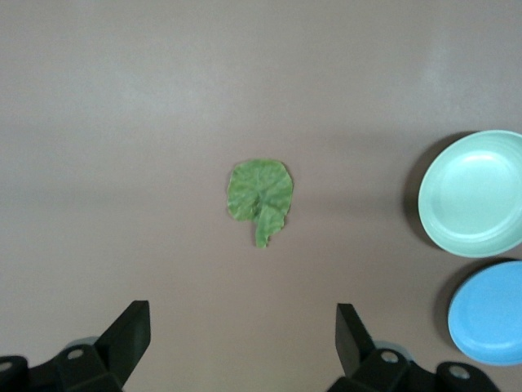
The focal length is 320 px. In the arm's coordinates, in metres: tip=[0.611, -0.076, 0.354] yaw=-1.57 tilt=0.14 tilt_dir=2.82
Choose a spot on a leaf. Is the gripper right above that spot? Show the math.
Leaf: at (259, 187)
Where the gripper would land: (266, 190)
Error right in the image ≈ -0.011 m
Error up in the image ≈ 0.005 m
Image right, in the arm's axes = (cos(yaw), sin(yaw)) = (cos(-1.57), sin(-1.57)) = (0.001, -1.000)
Image up, in the arm's axes = (-sin(yaw), cos(yaw)) = (1.000, 0.001)
Move = error right × image right + error up × image up = -0.011 × (0.001, -1.000) + 0.005 × (1.000, 0.001) = (0.005, 0.011) m
Target = tip + move = (0.611, -0.076) + (0.005, 0.011) = (0.616, -0.065) m
Distance to move = √(0.005² + 0.011²) = 0.012 m
Lined up (within 0.02 m)? 0.012 < 0.02, so yes
